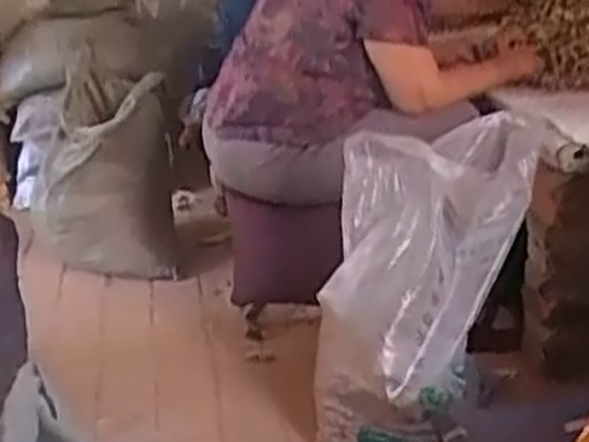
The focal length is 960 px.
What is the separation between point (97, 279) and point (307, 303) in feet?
2.03

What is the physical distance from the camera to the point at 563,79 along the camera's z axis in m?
2.02

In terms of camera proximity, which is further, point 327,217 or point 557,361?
point 327,217

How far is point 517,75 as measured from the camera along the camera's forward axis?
202.8 cm

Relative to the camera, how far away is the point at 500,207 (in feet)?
5.27

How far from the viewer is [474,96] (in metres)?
1.91

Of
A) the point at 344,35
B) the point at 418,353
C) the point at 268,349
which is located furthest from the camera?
the point at 268,349

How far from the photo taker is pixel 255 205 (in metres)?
1.90

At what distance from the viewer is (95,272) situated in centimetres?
243.3

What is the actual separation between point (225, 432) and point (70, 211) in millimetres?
904

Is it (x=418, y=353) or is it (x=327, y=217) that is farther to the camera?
(x=327, y=217)

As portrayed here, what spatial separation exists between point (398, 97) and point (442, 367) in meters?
0.55

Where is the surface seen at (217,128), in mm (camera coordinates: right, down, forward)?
(-156, -187, 1955)

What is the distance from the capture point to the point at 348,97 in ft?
6.26

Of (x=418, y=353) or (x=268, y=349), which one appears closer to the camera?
(x=418, y=353)

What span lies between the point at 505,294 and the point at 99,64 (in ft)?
4.59

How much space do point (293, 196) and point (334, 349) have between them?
0.45m

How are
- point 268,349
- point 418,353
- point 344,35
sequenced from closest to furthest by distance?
1. point 418,353
2. point 344,35
3. point 268,349

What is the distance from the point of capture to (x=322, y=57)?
6.129ft

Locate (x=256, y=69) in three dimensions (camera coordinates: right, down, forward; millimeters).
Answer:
(-75, -296, 1891)

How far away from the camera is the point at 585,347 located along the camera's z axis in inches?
72.51

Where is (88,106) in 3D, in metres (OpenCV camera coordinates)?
(-0.579, -0.320, 2.694)

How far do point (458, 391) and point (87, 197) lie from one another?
3.944 ft
